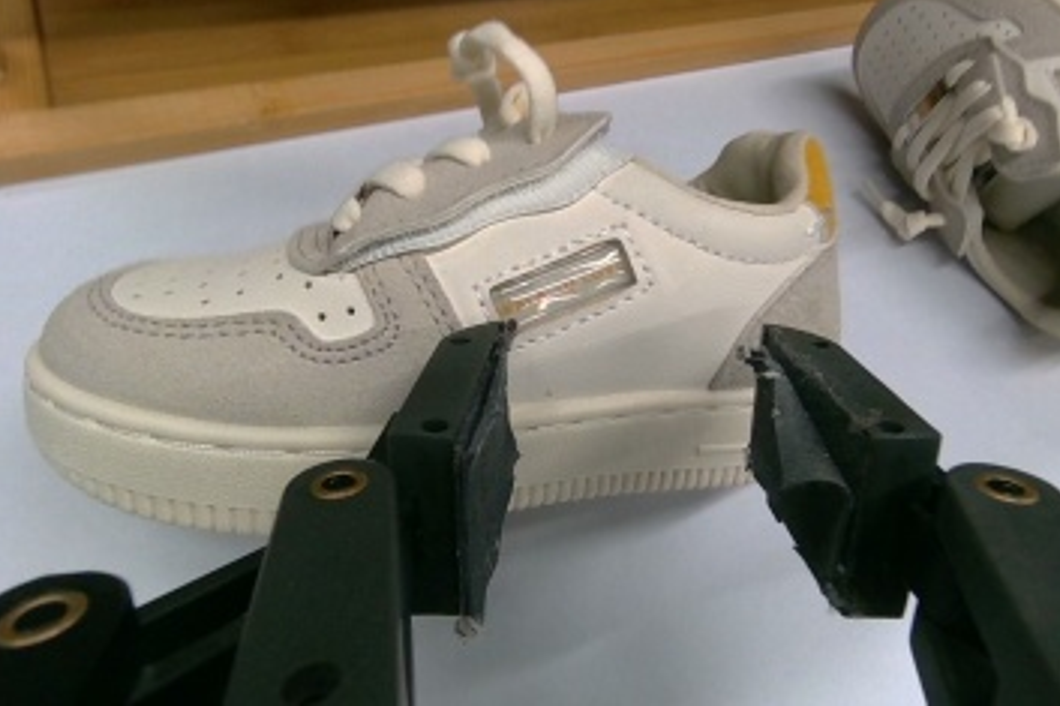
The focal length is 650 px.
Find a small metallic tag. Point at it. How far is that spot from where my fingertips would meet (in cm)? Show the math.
Where the fingertips would meet: pixel (635, 389), depth: about 11.4 cm
Small metallic tag: pixel (563, 286), depth: about 12.4 cm
Ahead = object depth - fingertip depth = 12.4 - 11.4 = 1.0 cm
Right of the fingertips: about -1.3 cm
Down from the fingertips: about -1.9 cm
Straight-line distance = sqrt(ahead^2 + right^2 + down^2) = sqrt(1.0^2 + (-1.3)^2 + (-1.9)^2) = 2.5 cm
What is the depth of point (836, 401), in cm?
8.2
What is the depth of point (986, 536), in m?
0.06
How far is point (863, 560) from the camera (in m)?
0.08
